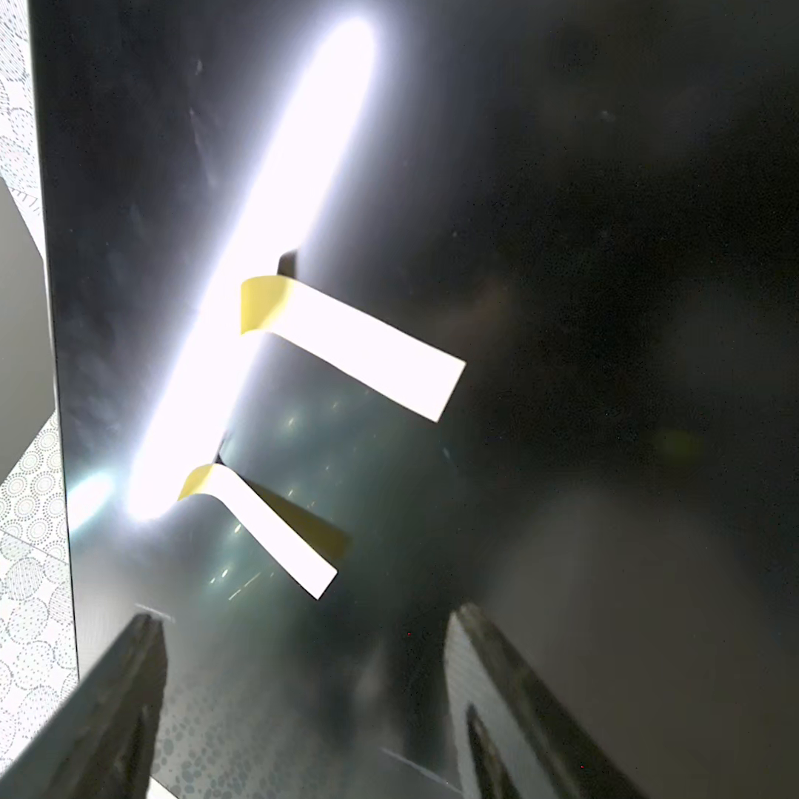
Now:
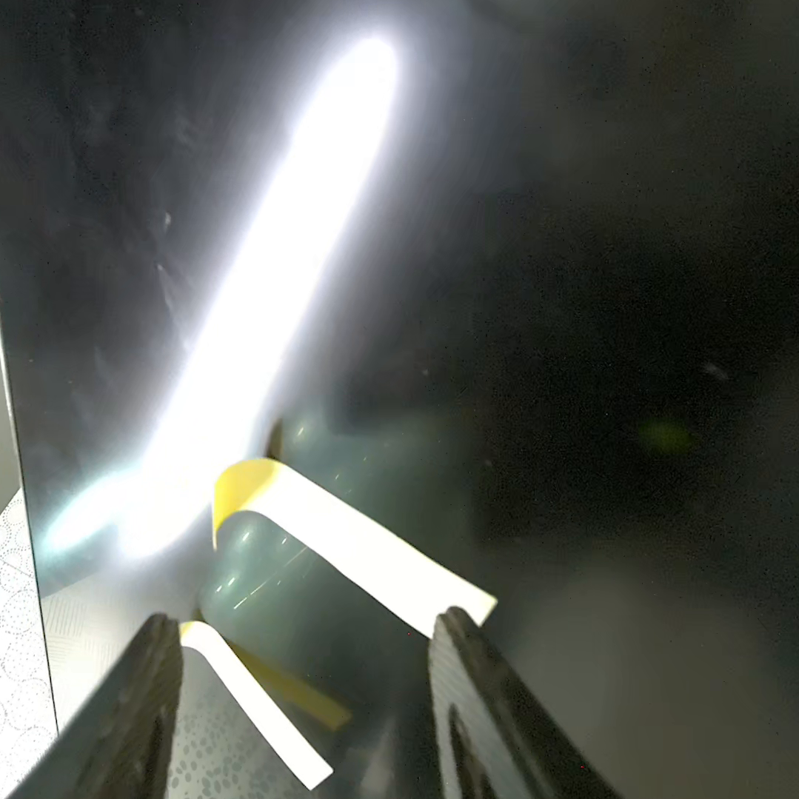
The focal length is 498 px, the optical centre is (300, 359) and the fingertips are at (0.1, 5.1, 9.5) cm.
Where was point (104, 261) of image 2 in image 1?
[142, 117]
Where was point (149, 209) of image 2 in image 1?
[182, 58]
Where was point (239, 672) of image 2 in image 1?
[255, 504]
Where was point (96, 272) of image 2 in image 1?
[135, 129]
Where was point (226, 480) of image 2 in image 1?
[246, 294]
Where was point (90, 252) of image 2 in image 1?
[130, 112]
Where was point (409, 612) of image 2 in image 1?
[405, 400]
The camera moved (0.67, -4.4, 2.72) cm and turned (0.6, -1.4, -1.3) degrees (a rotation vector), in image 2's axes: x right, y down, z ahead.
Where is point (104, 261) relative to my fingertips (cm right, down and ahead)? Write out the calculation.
Match in image 1: (142, 117)
Lens distortion: small, but non-square pixels can throw off triangulation
Estimated depth ≈ 12.1 cm
Right of the camera ≈ -4.8 cm
Down from the camera ≈ -2.2 cm
Offset = (right, down, depth) - fingertips = (-4.8, -2.2, 12.1) - (0.1, 5.1, 9.5) = (-4.9, -7.3, 2.6) cm
Between the fingers? no
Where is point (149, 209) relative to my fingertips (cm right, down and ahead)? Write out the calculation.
Match in image 1: (182, 58)
Lens distortion: small, but non-square pixels can throw off triangulation
Estimated depth ≈ 10.8 cm
Right of the camera ≈ -3.3 cm
Down from the camera ≈ -3.0 cm
Offset = (right, down, depth) - fingertips = (-3.3, -3.0, 10.8) - (0.1, 5.1, 9.5) = (-3.4, -8.1, 1.3) cm
Between the fingers? no
